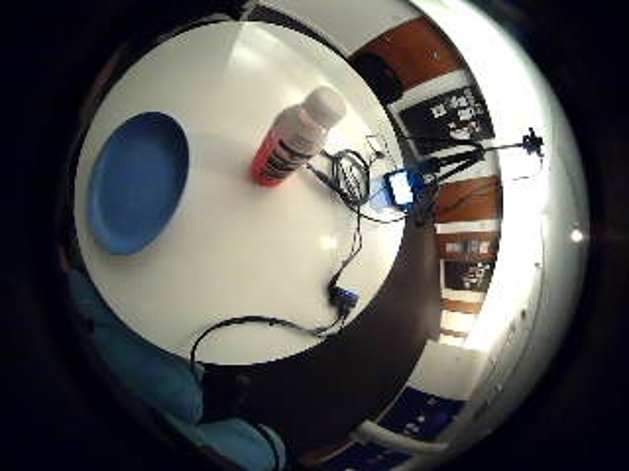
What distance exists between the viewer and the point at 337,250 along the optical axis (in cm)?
34.6

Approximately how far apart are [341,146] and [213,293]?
452 millimetres

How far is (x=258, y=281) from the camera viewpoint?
0.777 feet

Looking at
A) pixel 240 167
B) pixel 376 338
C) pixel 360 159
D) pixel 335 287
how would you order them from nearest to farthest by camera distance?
pixel 240 167
pixel 335 287
pixel 360 159
pixel 376 338

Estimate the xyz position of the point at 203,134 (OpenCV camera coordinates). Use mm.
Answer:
(-207, -166, 190)

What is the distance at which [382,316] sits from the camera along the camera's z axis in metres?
1.129

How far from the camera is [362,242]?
403 mm

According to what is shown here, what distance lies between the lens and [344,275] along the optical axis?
13.90 inches

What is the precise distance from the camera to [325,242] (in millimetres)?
328

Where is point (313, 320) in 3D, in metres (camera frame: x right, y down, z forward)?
(-0.013, 0.206, 0.289)

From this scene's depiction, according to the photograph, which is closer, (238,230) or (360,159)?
(238,230)

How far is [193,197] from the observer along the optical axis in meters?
0.186

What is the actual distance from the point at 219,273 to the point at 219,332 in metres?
0.105

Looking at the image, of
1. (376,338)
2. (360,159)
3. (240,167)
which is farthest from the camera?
(376,338)

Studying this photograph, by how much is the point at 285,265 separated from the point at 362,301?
10.04 inches

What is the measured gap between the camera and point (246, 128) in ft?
0.785

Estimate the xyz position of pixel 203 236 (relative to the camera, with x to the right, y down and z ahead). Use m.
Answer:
(-0.180, 0.015, 0.193)

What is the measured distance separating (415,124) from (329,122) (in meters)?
3.501

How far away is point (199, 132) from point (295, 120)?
0.666 feet

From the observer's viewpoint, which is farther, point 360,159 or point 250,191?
point 360,159

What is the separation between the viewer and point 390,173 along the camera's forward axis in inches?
19.36

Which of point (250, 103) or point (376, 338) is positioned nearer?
point (250, 103)

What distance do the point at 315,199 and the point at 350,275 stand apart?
21.1cm
